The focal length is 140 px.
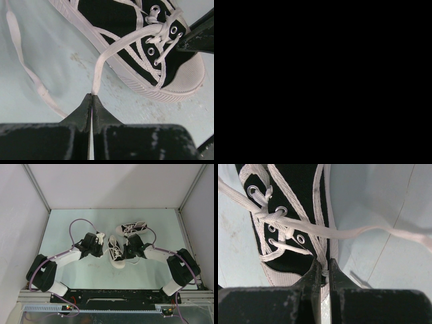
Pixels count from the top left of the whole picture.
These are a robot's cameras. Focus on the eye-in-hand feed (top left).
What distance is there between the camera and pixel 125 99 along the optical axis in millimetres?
219

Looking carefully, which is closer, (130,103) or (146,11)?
(146,11)

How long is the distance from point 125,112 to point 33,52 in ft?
0.51

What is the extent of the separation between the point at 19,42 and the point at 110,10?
0.11 meters

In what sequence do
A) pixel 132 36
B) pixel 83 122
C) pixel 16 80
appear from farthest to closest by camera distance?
1. pixel 16 80
2. pixel 132 36
3. pixel 83 122

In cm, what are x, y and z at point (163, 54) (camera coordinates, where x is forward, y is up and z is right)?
(17.0, 2.9, 6.5)

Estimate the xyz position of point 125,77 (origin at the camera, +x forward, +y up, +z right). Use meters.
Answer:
(0.174, 0.003, 0.022)

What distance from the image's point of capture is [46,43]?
170 mm

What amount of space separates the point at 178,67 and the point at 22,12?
19.8cm

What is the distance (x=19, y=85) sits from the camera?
0.548ft

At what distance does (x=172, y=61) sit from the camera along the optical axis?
0.598 ft

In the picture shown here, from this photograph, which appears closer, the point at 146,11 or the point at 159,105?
the point at 146,11

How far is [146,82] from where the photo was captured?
0.17m

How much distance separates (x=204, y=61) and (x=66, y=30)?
233 millimetres

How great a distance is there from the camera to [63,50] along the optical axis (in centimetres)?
17.8

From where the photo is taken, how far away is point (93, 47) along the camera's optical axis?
0.19m

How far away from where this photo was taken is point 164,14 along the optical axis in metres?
0.16
